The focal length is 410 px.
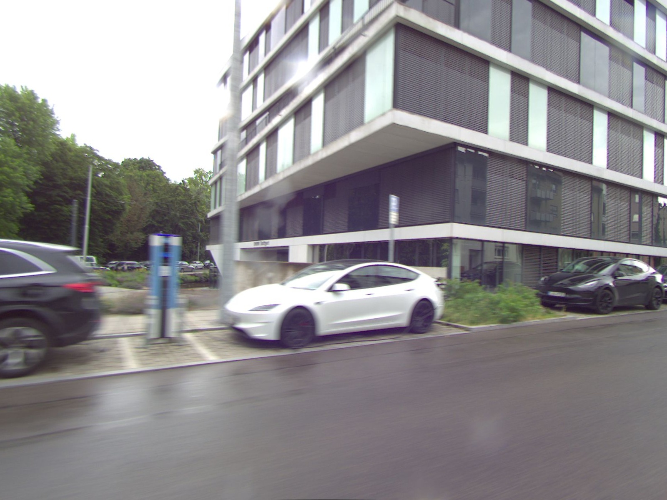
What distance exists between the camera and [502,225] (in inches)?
704

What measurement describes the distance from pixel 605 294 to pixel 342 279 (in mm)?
9074

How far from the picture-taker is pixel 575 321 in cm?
978

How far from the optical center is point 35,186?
47.8m

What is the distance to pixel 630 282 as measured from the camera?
498 inches

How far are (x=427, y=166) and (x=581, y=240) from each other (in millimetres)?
9421

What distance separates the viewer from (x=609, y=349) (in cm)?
677

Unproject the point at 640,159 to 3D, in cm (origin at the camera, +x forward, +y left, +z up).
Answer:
(2437, -1800, 512)

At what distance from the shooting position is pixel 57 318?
207 inches

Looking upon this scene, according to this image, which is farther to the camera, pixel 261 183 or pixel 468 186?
pixel 261 183

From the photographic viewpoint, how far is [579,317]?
10220mm

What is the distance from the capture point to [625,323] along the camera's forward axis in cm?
945

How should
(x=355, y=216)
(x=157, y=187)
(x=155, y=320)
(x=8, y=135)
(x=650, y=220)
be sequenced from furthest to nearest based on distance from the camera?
(x=157, y=187), (x=8, y=135), (x=650, y=220), (x=355, y=216), (x=155, y=320)

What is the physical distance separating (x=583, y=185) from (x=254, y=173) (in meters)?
21.0

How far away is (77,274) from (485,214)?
611 inches

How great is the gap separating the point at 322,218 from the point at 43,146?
35.0 metres

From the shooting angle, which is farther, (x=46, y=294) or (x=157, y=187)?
(x=157, y=187)

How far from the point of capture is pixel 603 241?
21504 mm

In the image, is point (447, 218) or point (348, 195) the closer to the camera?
point (447, 218)

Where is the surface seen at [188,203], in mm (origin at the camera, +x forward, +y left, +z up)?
(66816, 23781, 7285)

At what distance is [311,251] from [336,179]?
4839 mm

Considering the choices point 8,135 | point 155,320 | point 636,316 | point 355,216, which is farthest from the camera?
point 8,135

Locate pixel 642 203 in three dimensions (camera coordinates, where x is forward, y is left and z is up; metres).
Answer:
(24.55, -18.29, 2.65)
